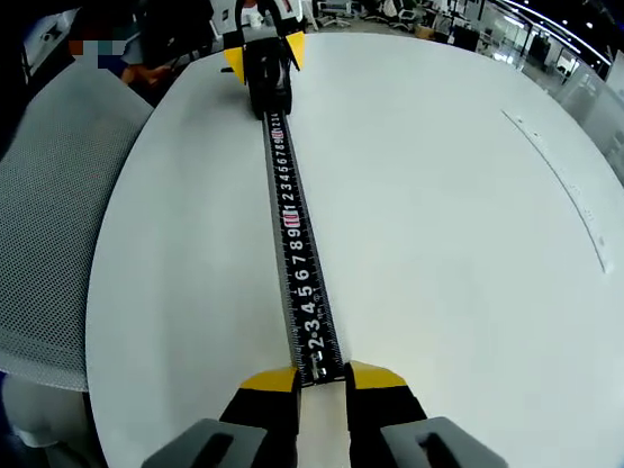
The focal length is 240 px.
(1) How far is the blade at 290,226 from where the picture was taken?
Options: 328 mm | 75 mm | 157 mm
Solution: 157 mm
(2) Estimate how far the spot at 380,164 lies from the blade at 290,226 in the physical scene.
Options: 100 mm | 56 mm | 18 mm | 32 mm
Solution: 100 mm
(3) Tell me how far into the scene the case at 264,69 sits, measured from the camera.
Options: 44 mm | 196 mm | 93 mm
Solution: 196 mm
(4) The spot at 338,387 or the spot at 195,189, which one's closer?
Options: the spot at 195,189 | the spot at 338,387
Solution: the spot at 338,387
